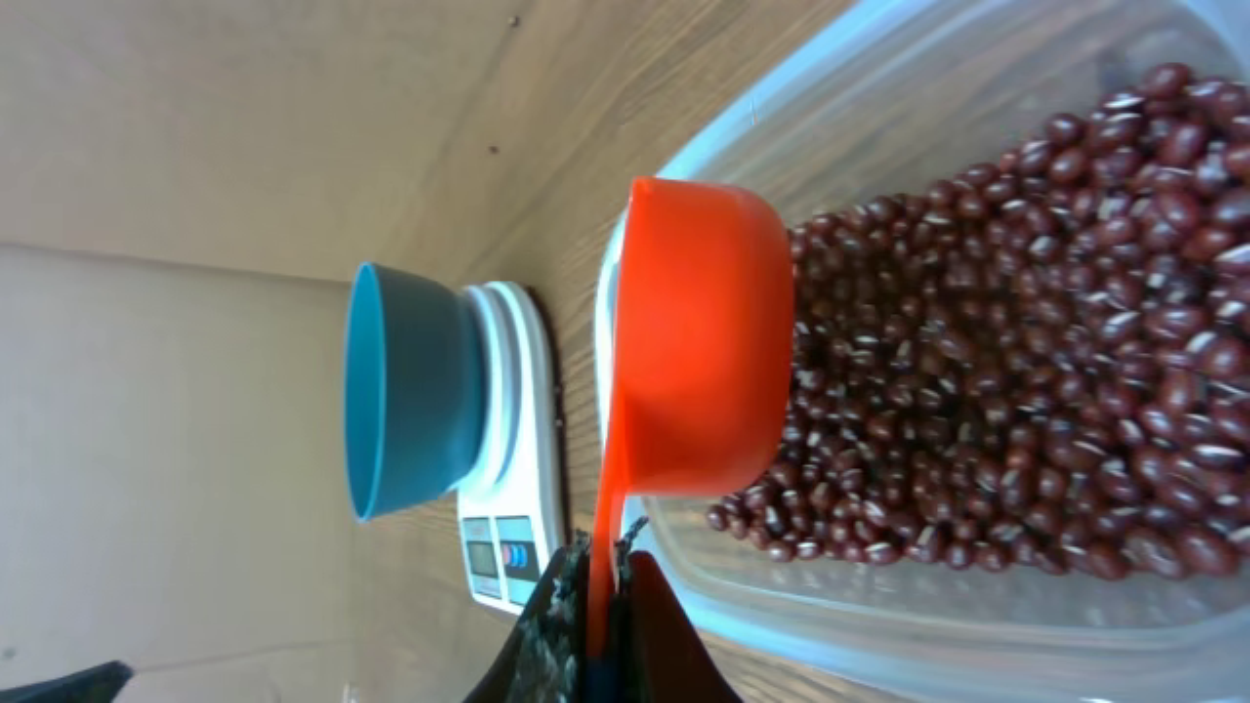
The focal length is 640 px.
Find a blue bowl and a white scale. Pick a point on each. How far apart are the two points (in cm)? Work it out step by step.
Blue bowl: pixel (415, 373), depth ≈ 35.1 cm
White scale: pixel (510, 506), depth ≈ 39.4 cm
Offset across the image ≈ 9.6 cm
Depth offset = 39.4 - 35.1 = 4.3 cm
Distance = √(offset across the image² + depth offset²) = √(9.6² + 4.3²) = 10.5 cm
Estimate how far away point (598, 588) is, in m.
0.077
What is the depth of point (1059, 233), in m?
0.132
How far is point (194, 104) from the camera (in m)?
0.578
